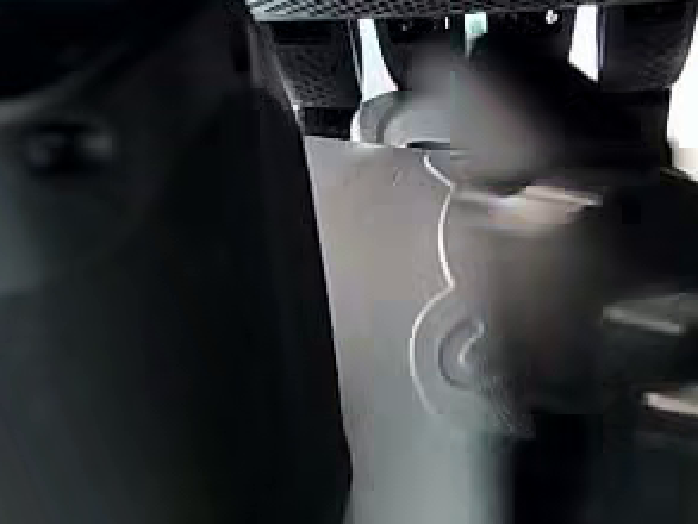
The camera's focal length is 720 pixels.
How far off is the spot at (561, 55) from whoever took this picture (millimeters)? 102
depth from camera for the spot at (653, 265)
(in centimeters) 7.1
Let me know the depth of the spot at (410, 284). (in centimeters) 8.1
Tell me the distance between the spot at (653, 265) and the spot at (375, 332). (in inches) 1.2
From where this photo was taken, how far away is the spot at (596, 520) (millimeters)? 64
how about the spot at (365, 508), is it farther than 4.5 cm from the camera yep
